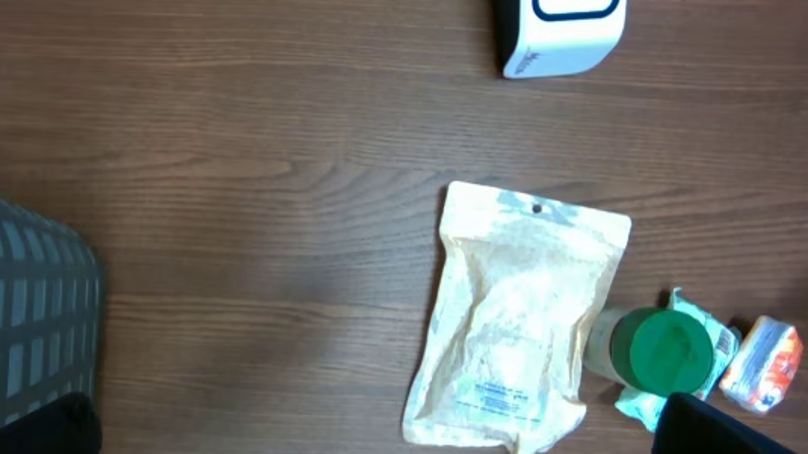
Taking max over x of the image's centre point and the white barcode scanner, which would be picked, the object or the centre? the object
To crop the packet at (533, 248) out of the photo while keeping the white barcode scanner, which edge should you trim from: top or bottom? bottom
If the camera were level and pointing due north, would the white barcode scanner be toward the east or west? east
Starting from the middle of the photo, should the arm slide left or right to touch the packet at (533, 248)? right
